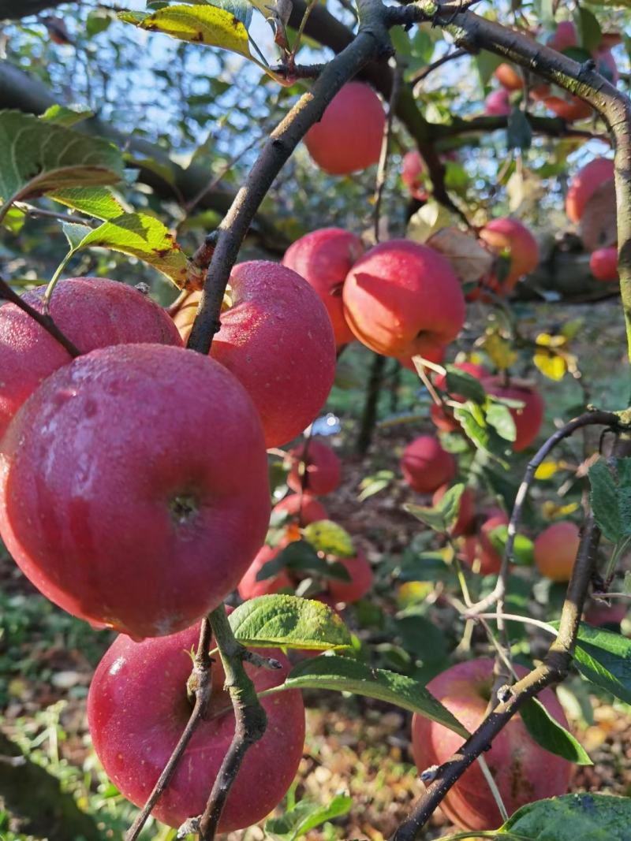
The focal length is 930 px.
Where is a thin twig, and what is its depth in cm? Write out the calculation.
Location: (386, 150)
Edge pixels: (375, 240), (398, 64)
Size in pixels = √((398 − 375)² + (240 − 64)²) = 177 px
True size ≈ 10.9 cm
Distance from the camera = focal length × true size / size in pixels = 930 × 10.9 / 177 = 57.3 cm
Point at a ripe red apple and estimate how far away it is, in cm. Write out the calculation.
Location: (162, 717)
Edge pixels: (91, 686), (291, 779)
Size in pixels = √((291 − 91)² + (779 − 686)²) = 221 px
True size ≈ 8.7 cm
Distance from the camera = focal length × true size / size in pixels = 930 × 8.7 / 221 = 36.6 cm
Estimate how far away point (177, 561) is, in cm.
24.5
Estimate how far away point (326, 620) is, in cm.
32.6
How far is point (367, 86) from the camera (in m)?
0.686
